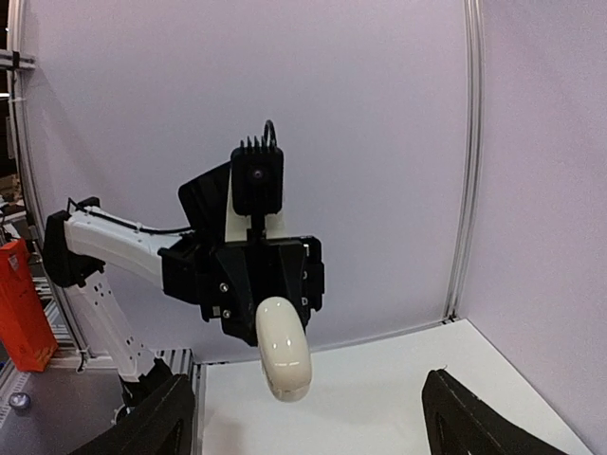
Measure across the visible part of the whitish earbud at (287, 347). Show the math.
Actual size ~ 2.1 cm
Edges: (260, 353), (306, 344)
Apparent size = sqrt((306 - 260)**2 + (353 - 344)**2) = 47 px
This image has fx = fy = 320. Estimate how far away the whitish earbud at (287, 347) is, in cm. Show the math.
Depth = focal length * actual size / apparent size = 320 * 2.1 / 47 = 14.3 cm
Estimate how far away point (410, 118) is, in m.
0.666
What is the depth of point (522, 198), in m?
0.582
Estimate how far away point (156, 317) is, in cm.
71.1
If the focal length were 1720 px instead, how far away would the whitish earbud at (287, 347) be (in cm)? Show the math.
Depth = focal length * actual size / apparent size = 1720 * 2.1 / 47 = 76.9 cm
